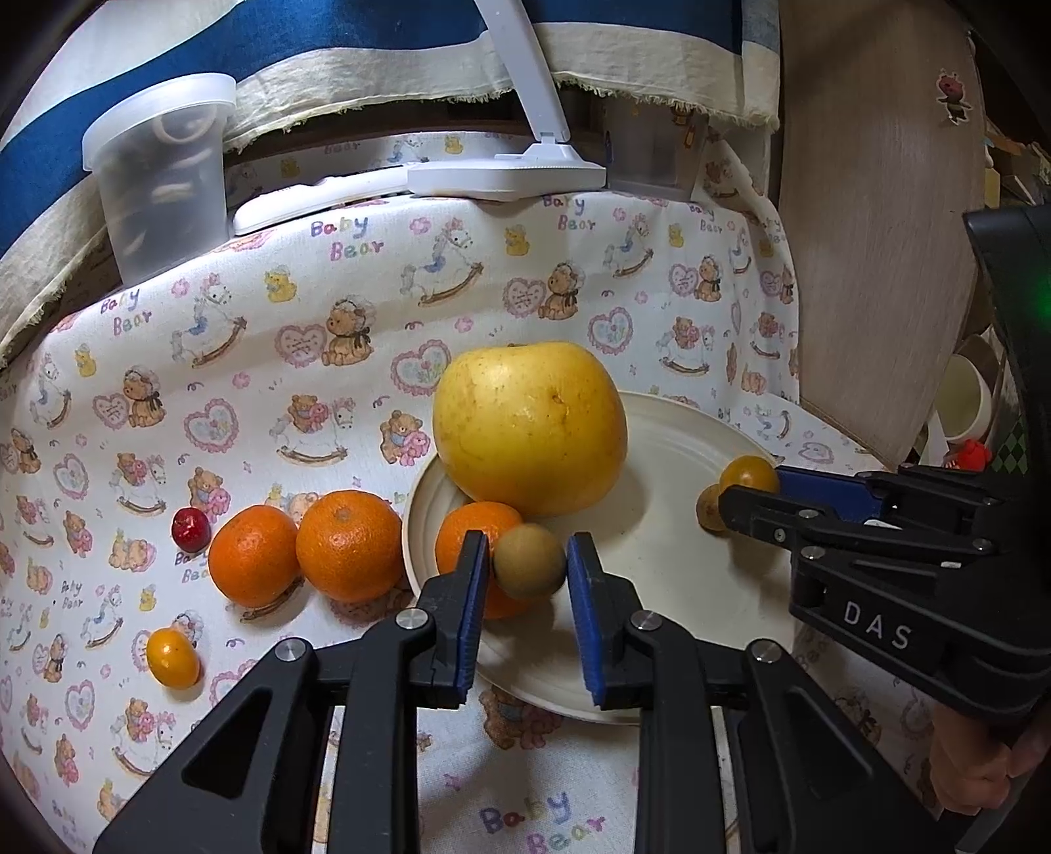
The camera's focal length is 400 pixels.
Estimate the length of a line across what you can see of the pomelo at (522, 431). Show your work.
Actual size ≈ 8.1 cm
Edge pixels: (434, 439), (626, 422)
Size in the image = sqrt((626 - 434)^2 + (439 - 422)^2) = 193 px
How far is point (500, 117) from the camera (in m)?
0.264
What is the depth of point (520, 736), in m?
0.117
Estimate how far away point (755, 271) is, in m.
0.310
